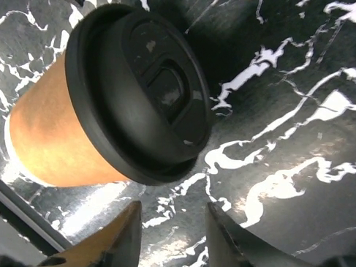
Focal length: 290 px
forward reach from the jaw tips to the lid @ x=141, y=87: 0.01 m.
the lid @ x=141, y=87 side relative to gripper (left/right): Left.
